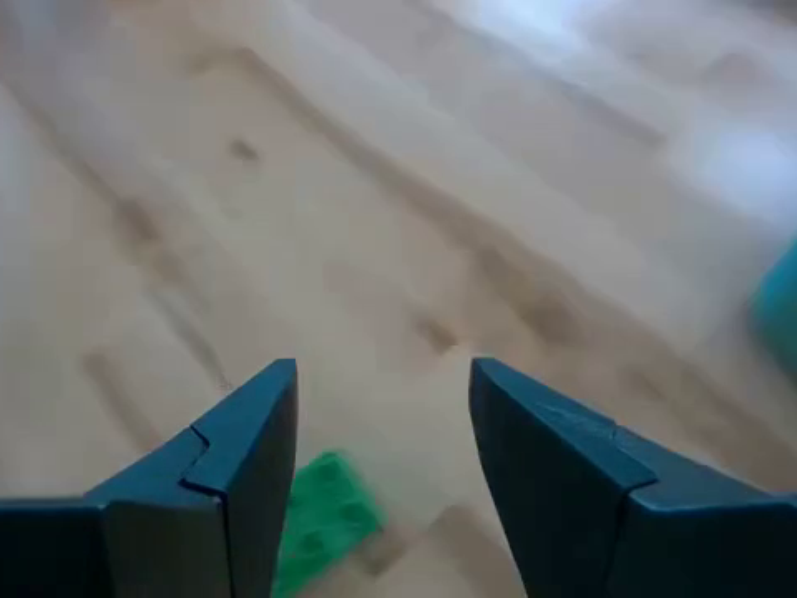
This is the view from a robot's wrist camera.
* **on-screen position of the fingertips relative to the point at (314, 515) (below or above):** above
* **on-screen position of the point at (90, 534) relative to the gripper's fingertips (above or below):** below
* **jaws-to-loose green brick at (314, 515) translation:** left by 2.2 cm, then down by 8.0 cm, then forward by 5.1 cm
